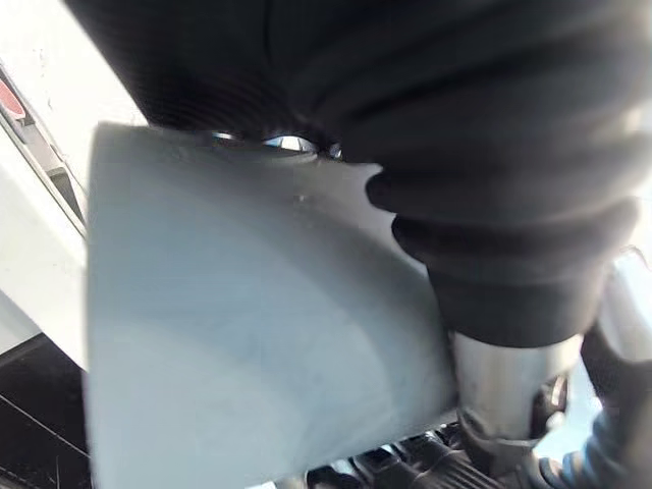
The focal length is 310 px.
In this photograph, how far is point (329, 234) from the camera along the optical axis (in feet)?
0.259

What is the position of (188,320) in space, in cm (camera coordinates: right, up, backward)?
(-3.3, -1.5, -6.9)

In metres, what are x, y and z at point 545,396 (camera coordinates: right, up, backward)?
(0.055, -0.037, -0.081)

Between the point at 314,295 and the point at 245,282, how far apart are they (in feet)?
0.055

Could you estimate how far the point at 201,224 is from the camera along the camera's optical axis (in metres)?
0.074

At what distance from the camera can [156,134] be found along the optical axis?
7.9cm

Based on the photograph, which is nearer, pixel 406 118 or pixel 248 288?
pixel 406 118

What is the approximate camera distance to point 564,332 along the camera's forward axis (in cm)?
6.9

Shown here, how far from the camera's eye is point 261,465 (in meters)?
0.070

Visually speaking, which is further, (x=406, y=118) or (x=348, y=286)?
(x=348, y=286)

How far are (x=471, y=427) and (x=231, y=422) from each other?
0.069 metres

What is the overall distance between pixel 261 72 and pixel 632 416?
12.8cm

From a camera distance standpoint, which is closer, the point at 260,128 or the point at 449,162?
the point at 449,162

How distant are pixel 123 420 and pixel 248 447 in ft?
0.087

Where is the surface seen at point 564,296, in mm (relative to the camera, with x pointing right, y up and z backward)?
(48, -9, -65)

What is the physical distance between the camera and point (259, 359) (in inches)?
2.76

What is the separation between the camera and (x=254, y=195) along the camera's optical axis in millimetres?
79

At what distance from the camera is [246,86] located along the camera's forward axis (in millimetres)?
70

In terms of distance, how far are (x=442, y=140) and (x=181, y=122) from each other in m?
0.073

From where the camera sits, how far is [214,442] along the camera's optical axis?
0.068m

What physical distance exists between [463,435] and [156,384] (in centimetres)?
8.8
